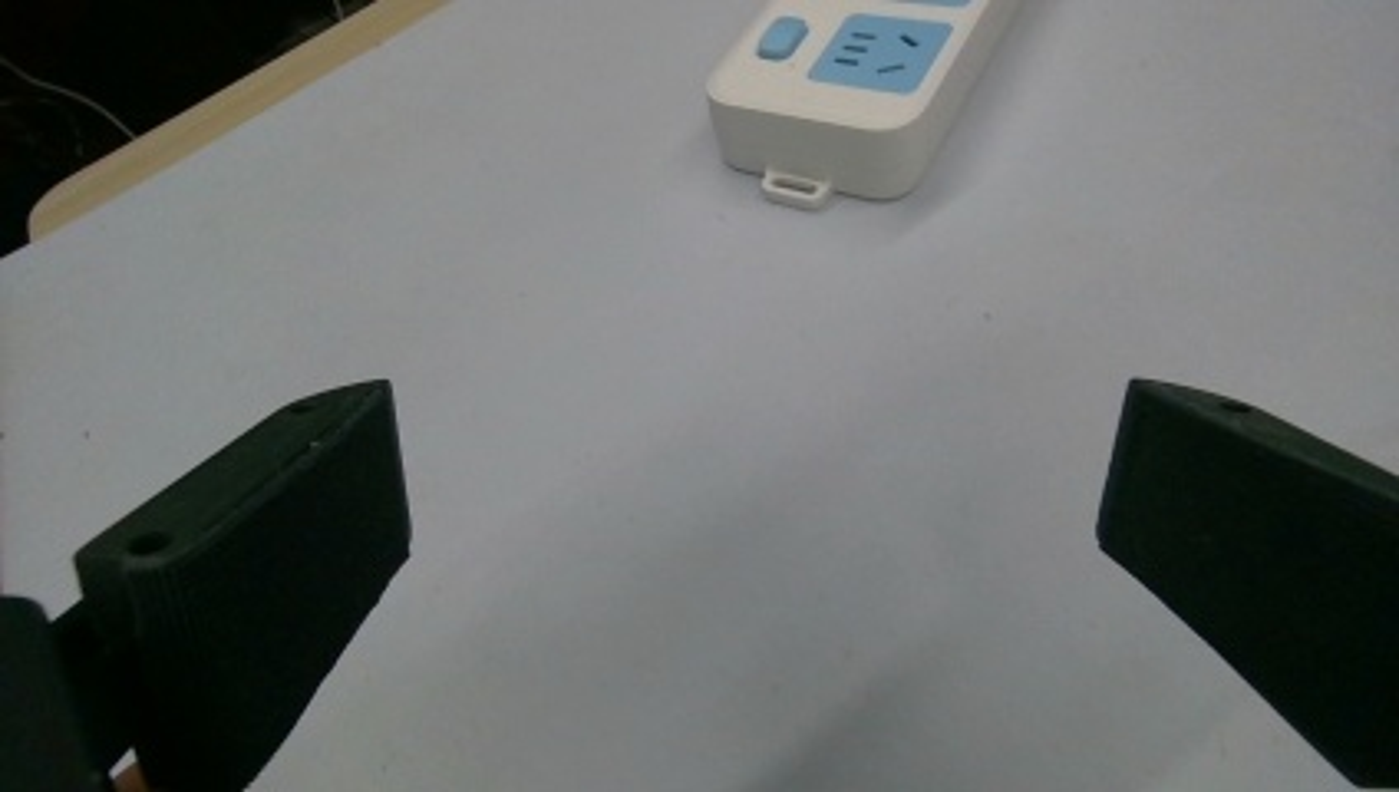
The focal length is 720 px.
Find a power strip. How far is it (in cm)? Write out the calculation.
Pixel: (843, 80)
Opposite edges: (711, 103), (958, 103)
Size in pixels = 958 − 711 = 247 px
Physical size ≈ 7.6 cm
Distance = focal length × physical size / size in pixels = 720 × 7.6 / 247 = 22.2 cm
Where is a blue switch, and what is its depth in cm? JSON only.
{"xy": [783, 37], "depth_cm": 22.9}
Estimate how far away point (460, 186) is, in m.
0.28
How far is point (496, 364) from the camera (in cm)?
22.3
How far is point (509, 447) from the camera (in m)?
0.21
